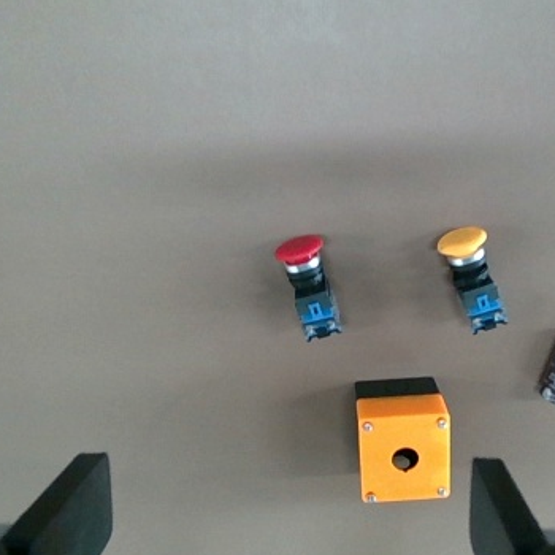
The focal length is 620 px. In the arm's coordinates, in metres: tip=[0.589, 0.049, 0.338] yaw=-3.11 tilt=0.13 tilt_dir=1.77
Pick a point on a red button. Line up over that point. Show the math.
Red button: at (303, 248)
Going straight down, the gripper lands at: (309, 221)
Error right in the picture ≈ -0.005 m
Error up in the picture ≈ -0.016 m
Picture right, in the arm's axes = (cos(yaw), sin(yaw)) = (cos(-3.11), sin(-3.11)) = (-1.000, -0.032)
Picture up, in the arm's axes = (-sin(yaw), cos(yaw)) = (0.032, -1.000)
Move = error right × picture right + error up × picture up = -0.005 × (-1.000, -0.032) + (-0.016) × (0.032, -1.000) = (0.004, 0.016) m
New position = tip + move = (0.589, 0.049) + (0.004, 0.016) = (0.593, 0.065) m
Length of the move = √(0.004² + 0.016²) = 0.016 m
Lined up before the move (within 0.02 m)? 0.016 < 0.02, so yes
